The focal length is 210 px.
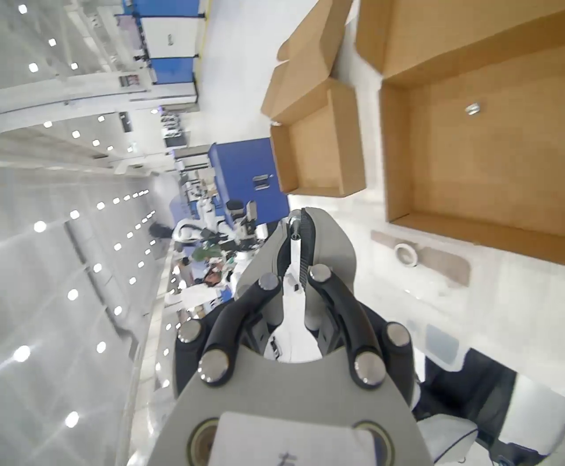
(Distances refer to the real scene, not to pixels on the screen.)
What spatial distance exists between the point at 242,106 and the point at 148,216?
19.373 ft

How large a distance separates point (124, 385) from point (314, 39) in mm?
6374

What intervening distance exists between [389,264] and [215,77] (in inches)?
187.58

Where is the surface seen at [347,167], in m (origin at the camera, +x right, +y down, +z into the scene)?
(0.115, -0.114, 0.436)

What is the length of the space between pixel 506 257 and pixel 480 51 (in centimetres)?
25.9

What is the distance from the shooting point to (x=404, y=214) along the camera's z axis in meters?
0.37

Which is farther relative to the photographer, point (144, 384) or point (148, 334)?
point (148, 334)

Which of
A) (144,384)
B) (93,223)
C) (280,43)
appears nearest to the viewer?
(280,43)

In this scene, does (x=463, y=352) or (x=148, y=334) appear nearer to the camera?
(x=463, y=352)

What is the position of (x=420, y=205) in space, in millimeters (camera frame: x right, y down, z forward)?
(222, -31, 364)

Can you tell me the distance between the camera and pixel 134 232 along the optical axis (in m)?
6.34

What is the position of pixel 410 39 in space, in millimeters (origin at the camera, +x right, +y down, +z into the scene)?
(151, -237, 260)

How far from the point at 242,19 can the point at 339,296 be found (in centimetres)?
336.1

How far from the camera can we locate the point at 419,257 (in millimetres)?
399

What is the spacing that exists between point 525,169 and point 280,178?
56.0 centimetres

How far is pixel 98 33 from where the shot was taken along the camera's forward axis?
3335 mm

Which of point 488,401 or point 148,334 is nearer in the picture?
point 488,401

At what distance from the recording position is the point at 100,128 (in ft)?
17.25

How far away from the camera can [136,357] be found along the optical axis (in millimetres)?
4591

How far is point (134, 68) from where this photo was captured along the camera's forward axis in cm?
431.0

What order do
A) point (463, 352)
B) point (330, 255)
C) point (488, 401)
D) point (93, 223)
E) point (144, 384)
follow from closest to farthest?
1. point (330, 255)
2. point (463, 352)
3. point (488, 401)
4. point (144, 384)
5. point (93, 223)

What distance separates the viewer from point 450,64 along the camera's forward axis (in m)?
0.24

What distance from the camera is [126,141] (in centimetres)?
571.6
